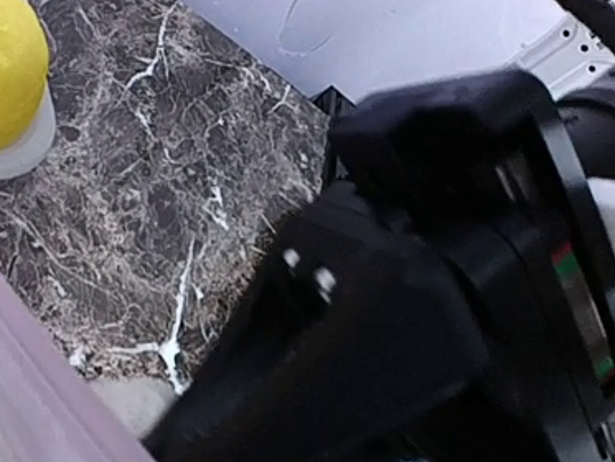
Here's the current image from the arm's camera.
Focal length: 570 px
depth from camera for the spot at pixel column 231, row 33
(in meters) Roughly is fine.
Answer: 0.71 meters
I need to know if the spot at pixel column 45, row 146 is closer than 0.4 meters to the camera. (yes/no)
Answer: Yes
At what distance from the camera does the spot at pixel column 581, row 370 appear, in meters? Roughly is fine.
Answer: 0.09 meters
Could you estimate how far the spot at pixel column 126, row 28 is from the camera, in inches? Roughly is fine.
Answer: 20 inches
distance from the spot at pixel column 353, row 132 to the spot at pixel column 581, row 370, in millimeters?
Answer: 61 millimeters
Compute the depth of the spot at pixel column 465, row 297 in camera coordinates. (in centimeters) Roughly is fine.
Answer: 8 centimeters
